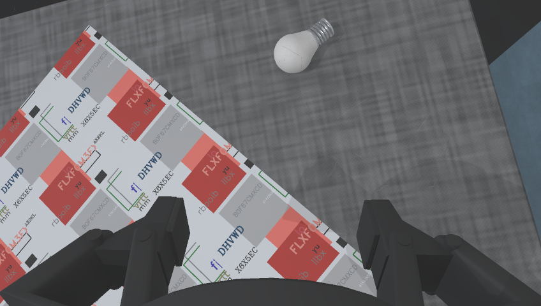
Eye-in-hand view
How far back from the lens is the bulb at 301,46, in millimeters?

226 mm

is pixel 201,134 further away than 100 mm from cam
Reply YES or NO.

YES

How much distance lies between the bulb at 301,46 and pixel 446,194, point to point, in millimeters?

132 mm

